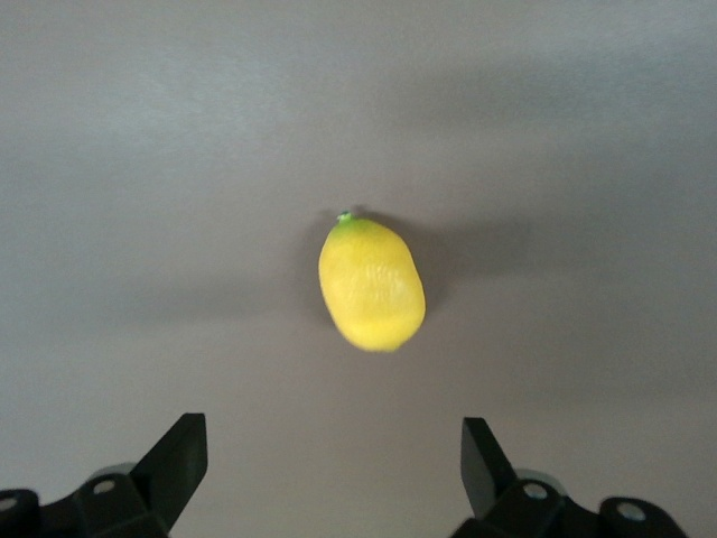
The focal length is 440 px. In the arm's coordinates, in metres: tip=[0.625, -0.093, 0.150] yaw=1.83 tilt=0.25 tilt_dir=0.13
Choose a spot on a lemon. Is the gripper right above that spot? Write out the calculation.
Lemon: at (372, 288)
Going straight down, the gripper lands at: (350, 319)
Error right in the image ≈ 0.014 m
Error up in the image ≈ 0.021 m
Image right, in the arm's axes = (cos(yaw), sin(yaw)) = (cos(1.83), sin(1.83)) = (-0.256, 0.967)
Image up, in the arm's axes = (-sin(yaw), cos(yaw)) = (-0.967, -0.256)
Move = error right × image right + error up × image up = 0.014 × (-0.256, 0.967) + 0.021 × (-0.967, -0.256) = (-0.024, 0.008) m
New position = tip + move = (0.625, -0.093) + (-0.024, 0.008) = (0.601, -0.085) m
Distance to move = √((-0.024)² + 0.008²) = 0.025 m
Lined up (within 0.02 m)? 0.025 ≥ 0.02, so no
